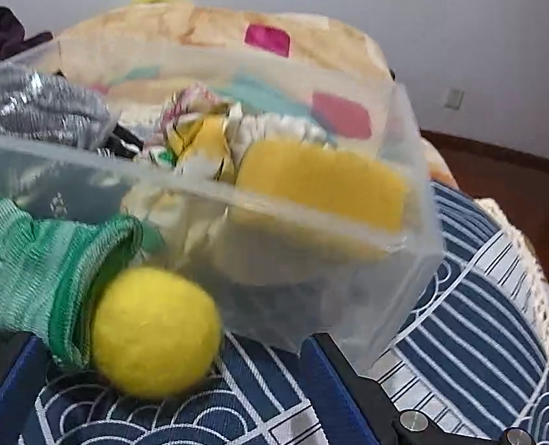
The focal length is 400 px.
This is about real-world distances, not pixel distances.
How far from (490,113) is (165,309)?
196.1 centimetres

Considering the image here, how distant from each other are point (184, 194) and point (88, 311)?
4.9 centimetres

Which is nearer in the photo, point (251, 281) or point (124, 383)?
point (124, 383)

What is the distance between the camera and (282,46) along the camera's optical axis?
2.257ft

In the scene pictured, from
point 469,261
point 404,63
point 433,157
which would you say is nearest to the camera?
point 469,261

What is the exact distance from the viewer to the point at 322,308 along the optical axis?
138 millimetres

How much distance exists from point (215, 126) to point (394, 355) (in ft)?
0.407

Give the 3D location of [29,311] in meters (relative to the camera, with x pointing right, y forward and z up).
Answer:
(-0.079, 0.111, -0.029)

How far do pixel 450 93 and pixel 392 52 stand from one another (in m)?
0.342

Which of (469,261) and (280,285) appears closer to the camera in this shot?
(280,285)

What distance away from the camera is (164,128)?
0.575 feet

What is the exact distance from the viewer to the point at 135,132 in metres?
0.286

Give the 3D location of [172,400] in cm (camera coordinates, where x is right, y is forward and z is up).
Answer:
(-3.6, 13.6, -6.7)

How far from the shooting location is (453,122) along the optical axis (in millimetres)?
1695

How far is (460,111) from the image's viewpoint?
1.660 m

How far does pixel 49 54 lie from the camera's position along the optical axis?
0.797ft

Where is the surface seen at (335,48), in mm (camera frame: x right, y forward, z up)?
(133, 724, 331)

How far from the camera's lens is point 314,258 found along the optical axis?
124mm

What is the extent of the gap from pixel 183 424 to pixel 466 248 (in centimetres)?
18.2

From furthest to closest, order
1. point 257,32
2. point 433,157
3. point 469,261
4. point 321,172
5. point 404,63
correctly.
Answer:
point 404,63
point 257,32
point 433,157
point 469,261
point 321,172

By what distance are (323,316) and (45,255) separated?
0.101 metres

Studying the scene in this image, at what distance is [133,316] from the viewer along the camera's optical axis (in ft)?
0.387

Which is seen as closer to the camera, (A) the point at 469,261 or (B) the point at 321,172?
(B) the point at 321,172
